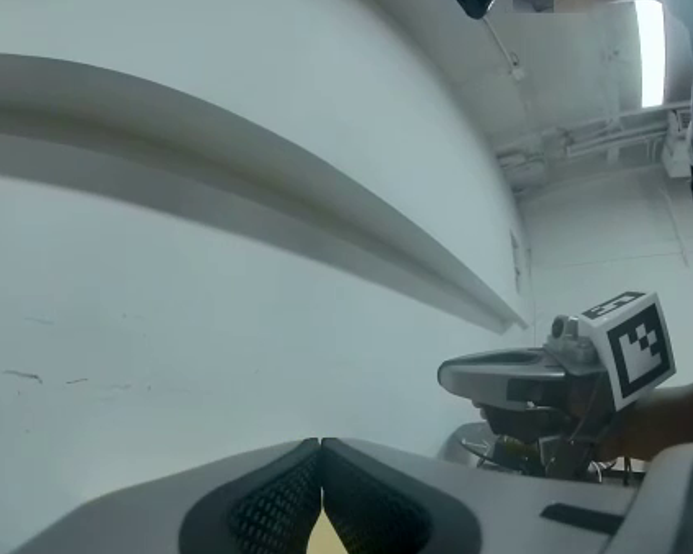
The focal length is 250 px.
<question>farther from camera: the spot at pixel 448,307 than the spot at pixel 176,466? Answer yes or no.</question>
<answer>yes</answer>
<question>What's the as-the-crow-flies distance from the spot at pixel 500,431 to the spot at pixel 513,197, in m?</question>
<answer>Estimated: 3.24 m.</answer>
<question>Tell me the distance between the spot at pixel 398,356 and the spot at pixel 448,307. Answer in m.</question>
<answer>roughly 0.54 m</answer>
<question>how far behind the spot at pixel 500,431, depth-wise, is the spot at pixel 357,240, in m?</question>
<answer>0.65 m.</answer>
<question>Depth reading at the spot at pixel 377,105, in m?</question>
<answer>Around 0.77 m.</answer>
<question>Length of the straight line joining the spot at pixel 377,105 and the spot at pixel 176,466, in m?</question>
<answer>Roughly 1.13 m.</answer>
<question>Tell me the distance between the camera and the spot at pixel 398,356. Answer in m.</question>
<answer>Approximately 0.90 m.</answer>
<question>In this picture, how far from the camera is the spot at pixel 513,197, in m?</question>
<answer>2.66 m or so.</answer>
